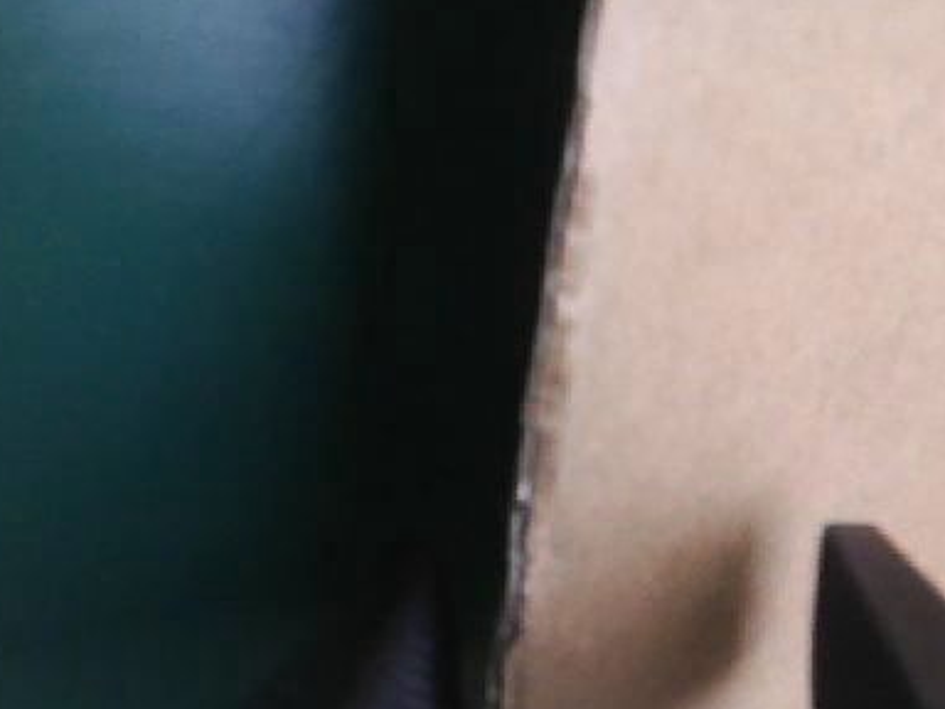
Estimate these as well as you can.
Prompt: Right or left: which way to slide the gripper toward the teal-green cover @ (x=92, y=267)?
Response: Left.

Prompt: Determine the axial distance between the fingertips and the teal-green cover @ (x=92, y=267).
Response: 0.6 centimeters.

